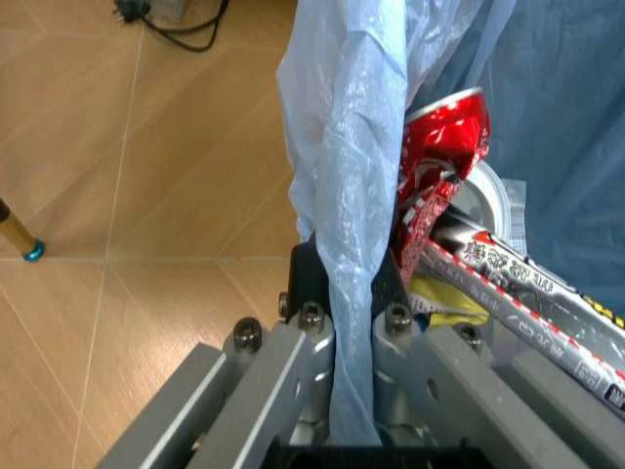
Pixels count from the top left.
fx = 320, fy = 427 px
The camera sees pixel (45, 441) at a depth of 50 centimetres.
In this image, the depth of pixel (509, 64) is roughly 19 centimetres.
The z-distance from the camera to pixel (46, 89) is 67 centimetres.
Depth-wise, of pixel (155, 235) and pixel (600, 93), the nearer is pixel (600, 93).
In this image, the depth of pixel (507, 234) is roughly 20 centimetres.
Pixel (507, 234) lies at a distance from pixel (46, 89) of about 86 centimetres.
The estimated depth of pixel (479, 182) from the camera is 20 centimetres.
